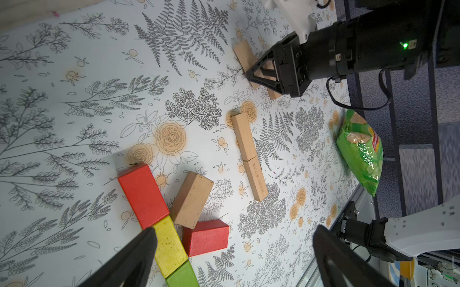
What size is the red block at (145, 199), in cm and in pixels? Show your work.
Physical size: about 6.2 cm
Endpoints: (131, 168), (157, 222)
Apparent size = sqrt((157 - 131)^2 + (222 - 168)^2) = 60 px
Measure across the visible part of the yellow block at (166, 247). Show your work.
Physical size: about 5.8 cm
Endpoints: (156, 223), (176, 269)
Apparent size = sqrt((176 - 156)^2 + (269 - 223)^2) = 50 px
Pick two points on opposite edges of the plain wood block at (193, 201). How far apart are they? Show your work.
Physical size: about 3.7 cm
Endpoints: (177, 194), (204, 206)
Apparent size = sqrt((204 - 177)^2 + (206 - 194)^2) = 30 px
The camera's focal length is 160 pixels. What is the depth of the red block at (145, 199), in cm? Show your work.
Depth = focal length * physical size / apparent size = 160 * 6.2 / 60 = 16.5 cm
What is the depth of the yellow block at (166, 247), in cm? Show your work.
Depth = focal length * physical size / apparent size = 160 * 5.8 / 50 = 18.6 cm
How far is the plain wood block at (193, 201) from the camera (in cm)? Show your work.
Depth = focal length * physical size / apparent size = 160 * 3.7 / 30 = 19.7 cm
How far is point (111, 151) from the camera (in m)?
0.178
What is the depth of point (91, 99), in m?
0.170
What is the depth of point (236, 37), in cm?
28.5
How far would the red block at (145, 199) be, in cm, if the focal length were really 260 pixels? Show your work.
Depth = focal length * physical size / apparent size = 260 * 6.2 / 60 = 26.9 cm
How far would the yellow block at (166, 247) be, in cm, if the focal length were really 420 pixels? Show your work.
Depth = focal length * physical size / apparent size = 420 * 5.8 / 50 = 48.7 cm
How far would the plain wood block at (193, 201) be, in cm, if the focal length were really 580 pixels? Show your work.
Depth = focal length * physical size / apparent size = 580 * 3.7 / 30 = 71.5 cm
